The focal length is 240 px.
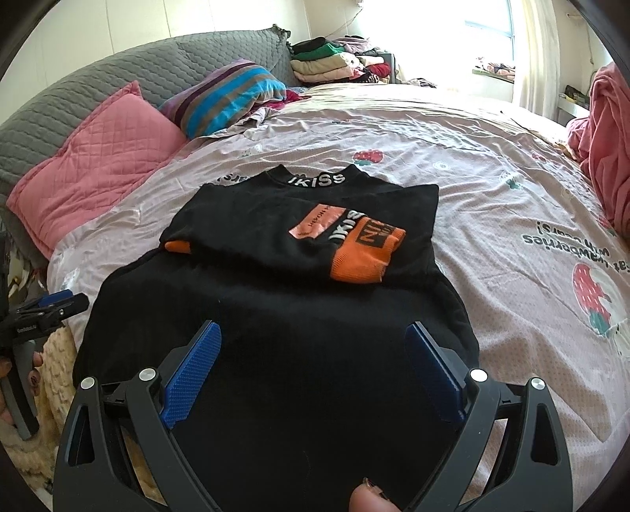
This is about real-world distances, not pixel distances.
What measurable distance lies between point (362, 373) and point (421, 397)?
0.144 ft

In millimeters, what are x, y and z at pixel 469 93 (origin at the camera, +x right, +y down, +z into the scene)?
(1660, -1740, 1695)

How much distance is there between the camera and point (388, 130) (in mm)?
519

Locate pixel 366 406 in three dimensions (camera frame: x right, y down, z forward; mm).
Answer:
(35, 95, 131)

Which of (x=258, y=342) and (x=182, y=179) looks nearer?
(x=258, y=342)

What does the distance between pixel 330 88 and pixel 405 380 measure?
1.643m

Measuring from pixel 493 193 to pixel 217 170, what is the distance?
55.6 centimetres

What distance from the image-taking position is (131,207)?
0.470m

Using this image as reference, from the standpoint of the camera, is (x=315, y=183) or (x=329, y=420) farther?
(x=315, y=183)

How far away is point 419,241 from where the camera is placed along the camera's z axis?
9.21 inches

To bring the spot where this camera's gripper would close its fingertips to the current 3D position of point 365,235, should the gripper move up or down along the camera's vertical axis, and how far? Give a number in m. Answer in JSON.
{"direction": "up", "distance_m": 0.061}

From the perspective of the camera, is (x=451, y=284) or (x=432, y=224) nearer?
(x=451, y=284)

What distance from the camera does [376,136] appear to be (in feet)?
1.657

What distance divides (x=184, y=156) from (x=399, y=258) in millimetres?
734

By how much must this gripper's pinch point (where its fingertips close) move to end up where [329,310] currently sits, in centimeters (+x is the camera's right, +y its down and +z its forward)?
(1.2, 0.5, 6.0)

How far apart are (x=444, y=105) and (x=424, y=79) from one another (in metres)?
1.564

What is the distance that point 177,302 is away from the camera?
0.700 feet

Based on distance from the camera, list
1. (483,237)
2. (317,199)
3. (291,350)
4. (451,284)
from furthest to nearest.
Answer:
(317,199)
(483,237)
(451,284)
(291,350)

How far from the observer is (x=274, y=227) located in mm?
289

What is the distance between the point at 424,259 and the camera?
0.220m

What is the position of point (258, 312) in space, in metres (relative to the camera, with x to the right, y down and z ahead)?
(-0.044, 0.044, 0.188)

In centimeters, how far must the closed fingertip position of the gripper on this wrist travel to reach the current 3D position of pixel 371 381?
6.0

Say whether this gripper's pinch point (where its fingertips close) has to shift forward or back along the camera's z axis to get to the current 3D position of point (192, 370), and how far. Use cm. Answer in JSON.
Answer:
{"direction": "back", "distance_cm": 5.0}

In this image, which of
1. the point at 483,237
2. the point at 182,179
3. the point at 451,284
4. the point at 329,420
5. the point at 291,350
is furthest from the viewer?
the point at 182,179

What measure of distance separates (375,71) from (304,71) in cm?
61.8

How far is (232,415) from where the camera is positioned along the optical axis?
0.142 m

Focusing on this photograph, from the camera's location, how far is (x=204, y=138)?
679 mm
